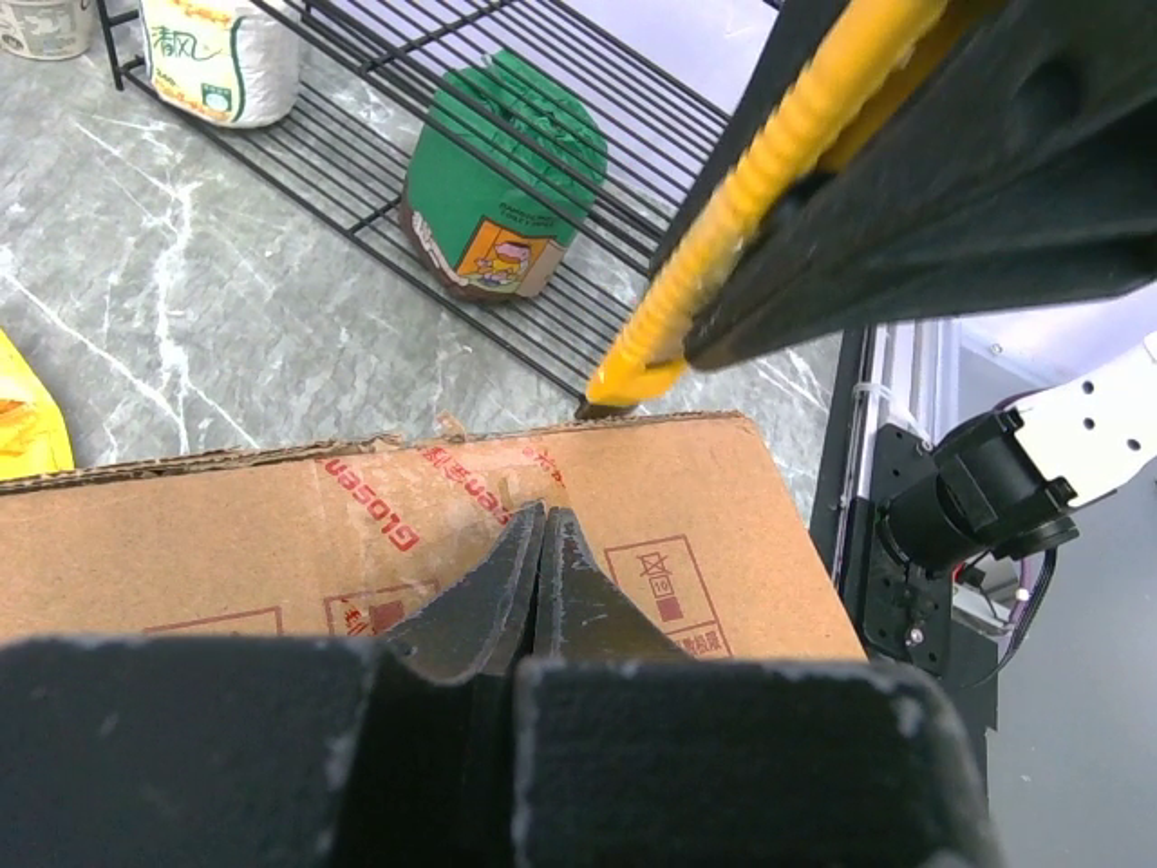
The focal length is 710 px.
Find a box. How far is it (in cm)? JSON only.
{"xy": [328, 537], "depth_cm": 13.7}
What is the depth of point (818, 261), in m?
0.106
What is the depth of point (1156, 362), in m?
0.357
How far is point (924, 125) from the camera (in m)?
0.085
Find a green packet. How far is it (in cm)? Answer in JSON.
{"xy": [492, 243], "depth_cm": 45.4}
